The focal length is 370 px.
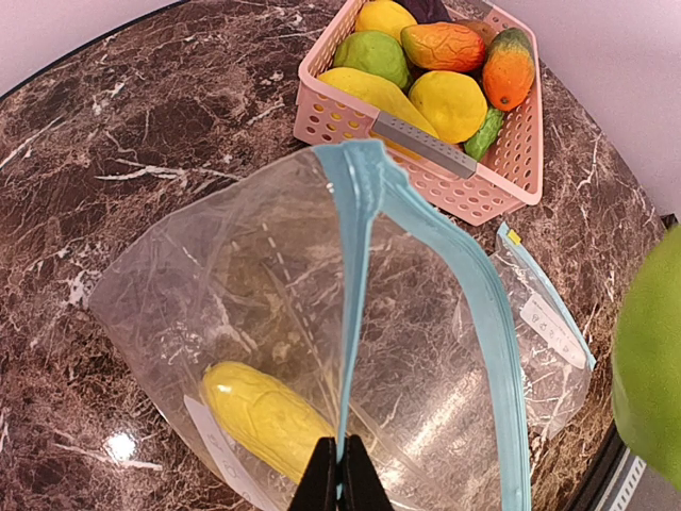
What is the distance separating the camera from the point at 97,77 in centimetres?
28.1

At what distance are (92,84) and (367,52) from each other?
0.265 m

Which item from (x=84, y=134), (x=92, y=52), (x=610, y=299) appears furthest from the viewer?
(x=610, y=299)

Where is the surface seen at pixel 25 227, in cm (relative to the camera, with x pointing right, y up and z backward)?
(-25.1, 2.4, -22.6)

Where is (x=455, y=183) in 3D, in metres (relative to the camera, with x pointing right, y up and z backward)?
(0.099, 0.058, -0.274)

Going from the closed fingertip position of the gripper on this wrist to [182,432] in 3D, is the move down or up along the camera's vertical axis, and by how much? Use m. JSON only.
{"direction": "down", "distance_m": 0.067}

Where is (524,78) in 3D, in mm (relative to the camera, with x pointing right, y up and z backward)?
(186, 173, -290)

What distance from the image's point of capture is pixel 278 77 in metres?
0.328

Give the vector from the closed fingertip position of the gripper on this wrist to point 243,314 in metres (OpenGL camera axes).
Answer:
(-0.065, 0.013, -0.162)

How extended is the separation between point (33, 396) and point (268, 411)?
0.616ft

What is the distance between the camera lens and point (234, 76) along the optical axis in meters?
0.317

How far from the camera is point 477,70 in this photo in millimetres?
321

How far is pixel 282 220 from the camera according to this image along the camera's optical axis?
0.283 metres

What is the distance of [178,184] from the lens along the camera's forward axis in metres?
0.271

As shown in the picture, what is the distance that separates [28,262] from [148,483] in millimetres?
191

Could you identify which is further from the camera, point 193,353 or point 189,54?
point 189,54

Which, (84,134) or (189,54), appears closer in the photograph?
(84,134)

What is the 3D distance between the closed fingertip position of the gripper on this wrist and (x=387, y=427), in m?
0.182

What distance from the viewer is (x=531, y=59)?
29.4 centimetres

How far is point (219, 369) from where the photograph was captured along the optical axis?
19.3 cm

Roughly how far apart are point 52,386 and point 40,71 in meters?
0.316

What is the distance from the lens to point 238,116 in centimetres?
30.4

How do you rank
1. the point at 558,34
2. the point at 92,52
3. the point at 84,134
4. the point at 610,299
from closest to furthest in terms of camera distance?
1. the point at 84,134
2. the point at 92,52
3. the point at 610,299
4. the point at 558,34

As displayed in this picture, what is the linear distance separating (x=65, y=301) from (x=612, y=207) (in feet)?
2.112

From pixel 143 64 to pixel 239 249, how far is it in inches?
8.82

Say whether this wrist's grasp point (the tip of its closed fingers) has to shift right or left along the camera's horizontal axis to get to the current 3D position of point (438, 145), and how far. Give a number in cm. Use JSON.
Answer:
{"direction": "right", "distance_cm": 7.2}

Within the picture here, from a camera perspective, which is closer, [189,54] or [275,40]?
[189,54]
